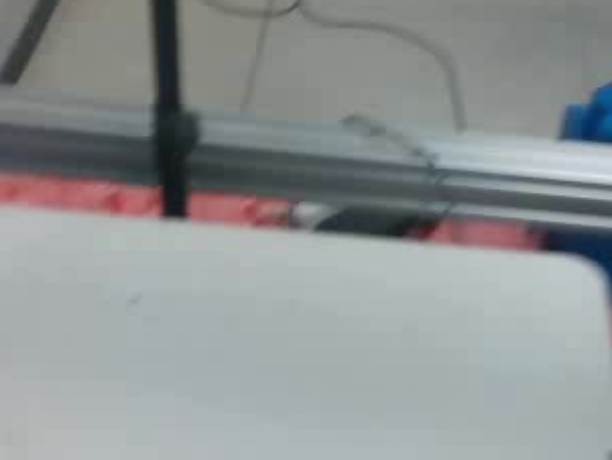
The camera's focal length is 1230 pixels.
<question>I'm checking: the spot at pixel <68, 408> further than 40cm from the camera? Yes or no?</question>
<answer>Yes.</answer>
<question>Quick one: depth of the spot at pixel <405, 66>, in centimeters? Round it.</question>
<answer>269cm.</answer>
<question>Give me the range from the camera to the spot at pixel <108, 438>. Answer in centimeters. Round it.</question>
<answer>73cm.</answer>
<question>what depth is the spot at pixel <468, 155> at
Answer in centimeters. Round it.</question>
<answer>101cm.</answer>
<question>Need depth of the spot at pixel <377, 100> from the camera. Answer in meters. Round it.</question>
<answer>2.57m.</answer>
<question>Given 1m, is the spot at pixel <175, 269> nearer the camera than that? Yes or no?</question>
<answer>Yes.</answer>
